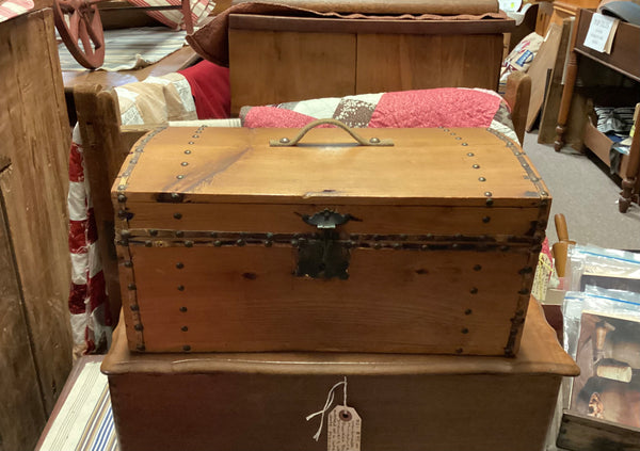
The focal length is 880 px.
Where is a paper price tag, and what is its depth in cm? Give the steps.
Pixel: (601, 33)
Opposite edges: (596, 50), (606, 16)
Apparent size = √((606 − 596)² + (50 − 16)²) = 35 px
True size ≈ 10.5 cm
Distance = focal length × true size / apparent size = 880 × 10.5 / 35 = 264.0 cm
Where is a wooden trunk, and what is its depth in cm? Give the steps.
Pixel: (314, 275)
Opposite edges: (118, 240), (541, 240)
Apparent size = 541 − 118 = 423 px
True size ≈ 56.1 cm
Distance = focal length × true size / apparent size = 880 × 56.1 / 423 = 116.7 cm
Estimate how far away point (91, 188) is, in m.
1.453
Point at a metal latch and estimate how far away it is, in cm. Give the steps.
Pixel: (324, 247)
Opposite edges: (319, 277), (331, 210)
Apparent size = √((331 − 319)² + (277 − 210)²) = 68 px
True size ≈ 8.9 cm
Distance = focal length × true size / apparent size = 880 × 8.9 / 68 = 115.2 cm
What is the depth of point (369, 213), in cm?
113.7
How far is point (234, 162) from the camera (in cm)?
119.4
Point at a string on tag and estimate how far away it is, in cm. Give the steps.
Pixel: (329, 406)
Opposite edges: (314, 438), (346, 376)
Apparent size = √((346 − 314)² + (438 − 376)²) = 70 px
True size ≈ 9.8 cm
Distance = focal length × true size / apparent size = 880 × 9.8 / 70 = 123.2 cm
